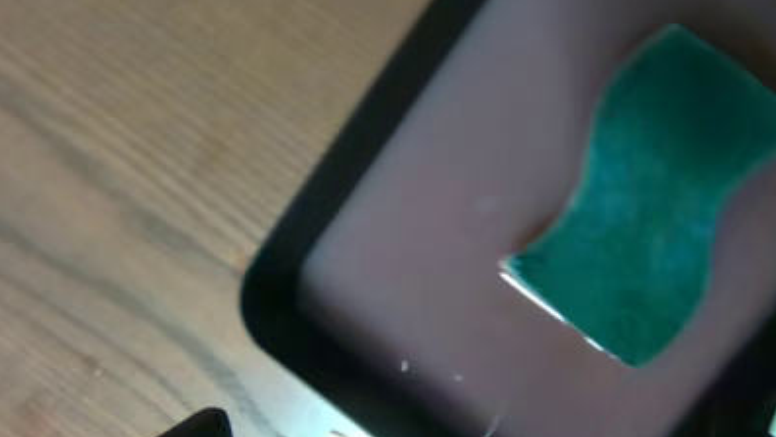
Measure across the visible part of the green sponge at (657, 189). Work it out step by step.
Actual span ≈ 11.5 cm
Opposite edges: (570, 324), (737, 65)
Span in pixels = √((737 − 570)² + (324 − 65)²) = 308 px
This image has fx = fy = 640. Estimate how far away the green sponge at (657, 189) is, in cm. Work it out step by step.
Distance from the camera = focal length × actual span / span in pixels = 640 × 11.5 / 308 = 23.9 cm
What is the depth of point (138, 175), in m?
0.303
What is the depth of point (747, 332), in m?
0.262
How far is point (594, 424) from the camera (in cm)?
27.4
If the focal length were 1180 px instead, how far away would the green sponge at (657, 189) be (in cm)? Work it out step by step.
Distance from the camera = focal length × actual span / span in pixels = 1180 × 11.5 / 308 = 44.1 cm
